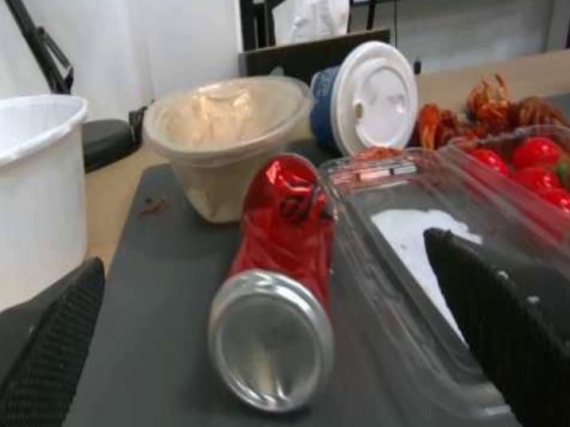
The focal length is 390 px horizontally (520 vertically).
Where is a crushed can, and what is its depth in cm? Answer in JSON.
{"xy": [278, 283], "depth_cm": 15.6}
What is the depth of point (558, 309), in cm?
7.7
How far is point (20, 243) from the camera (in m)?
0.24
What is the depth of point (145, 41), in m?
0.63
